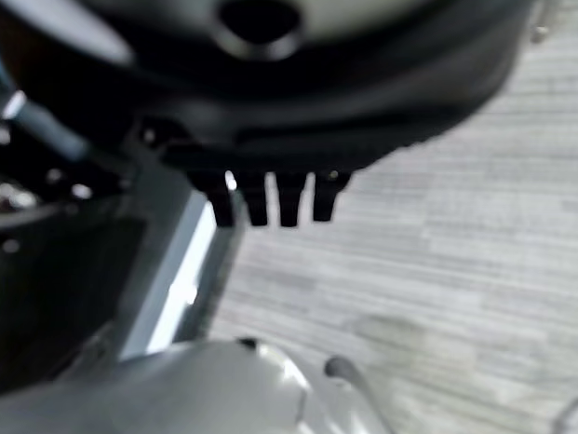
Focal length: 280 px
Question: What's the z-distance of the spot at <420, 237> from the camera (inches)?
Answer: Approx. 23.4 in.

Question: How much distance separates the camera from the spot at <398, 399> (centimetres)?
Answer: Approx. 50.7 cm.

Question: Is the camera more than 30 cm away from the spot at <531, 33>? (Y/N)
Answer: Y.

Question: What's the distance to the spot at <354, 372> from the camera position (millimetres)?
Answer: Approx. 545 mm.

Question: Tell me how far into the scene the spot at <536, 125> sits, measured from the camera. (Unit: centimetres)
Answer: Approx. 58.3 cm.

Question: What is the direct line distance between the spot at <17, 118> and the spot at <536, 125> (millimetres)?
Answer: Approx. 792 mm.

